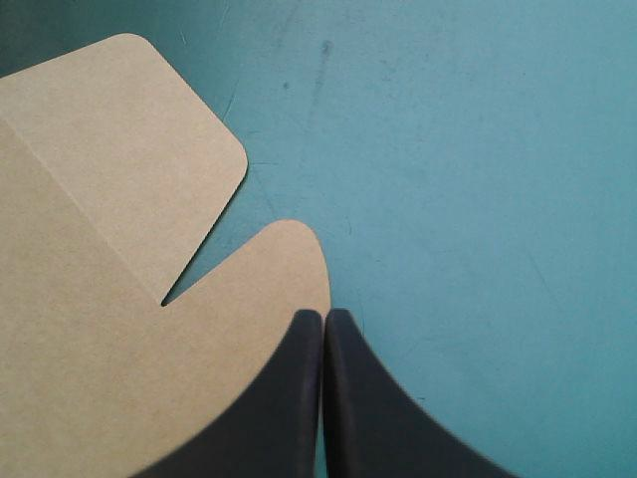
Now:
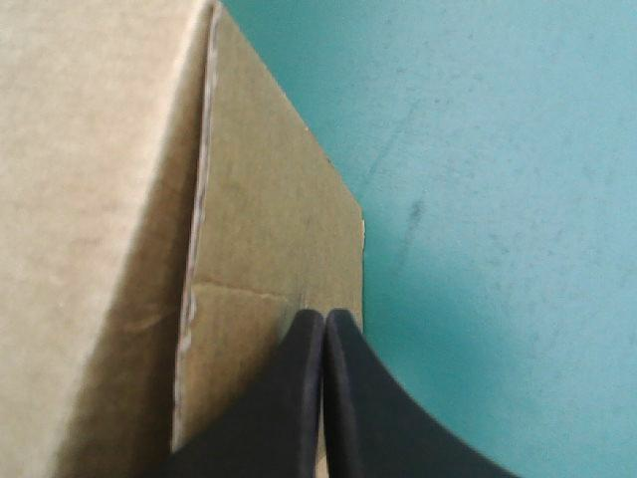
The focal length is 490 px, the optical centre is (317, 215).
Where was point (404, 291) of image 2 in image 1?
[323, 108]
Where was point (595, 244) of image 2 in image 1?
[450, 60]
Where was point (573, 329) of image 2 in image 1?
[443, 118]
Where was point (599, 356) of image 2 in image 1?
[462, 133]
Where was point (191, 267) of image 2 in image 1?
out of view
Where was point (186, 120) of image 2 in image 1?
out of view
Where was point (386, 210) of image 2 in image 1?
[302, 50]
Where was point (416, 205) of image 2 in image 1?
[325, 44]
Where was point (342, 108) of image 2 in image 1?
out of view
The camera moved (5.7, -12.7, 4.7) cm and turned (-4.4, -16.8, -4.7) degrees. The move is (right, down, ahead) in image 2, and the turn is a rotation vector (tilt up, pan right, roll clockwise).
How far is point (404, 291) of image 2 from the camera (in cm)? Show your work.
In image 1: (323, 108)
Lens distortion: small
Without the rotation = (323, 108) rotated by (4.4, 16.8, 4.7) degrees = (484, 68)
Disparity in y = 68 − 291 = -223 px
Pixels from centre = 68 − 215 = -147 px
Depth = (focal length × move down − pixels from centre × move ahead) / disparity = (490 × (-12.7) − (-147) × 4.7) / (-223) = (-6223 − (-690.9)) / (-223) = -5532.1 / (-223) = 24.8 cm
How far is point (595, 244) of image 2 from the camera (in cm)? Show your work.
In image 1: (450, 60)
Lens distortion: small
Without the rotation = (450, 60) rotated by (4.4, 16.8, 4.7) degrees = (647, 11)
Disparity in y = 11 − 244 = -233 px
Pixels from centre = 11 − 215 = -204 px
Depth = (focal length × move down − pixels from centre × move ahead) / disparity = (490 × (-12.7) − (-204) × 4.7) / (-233) = (-6223 − (-958.8)) / (-233) = -5264.2 / (-233) = 22.6 cm
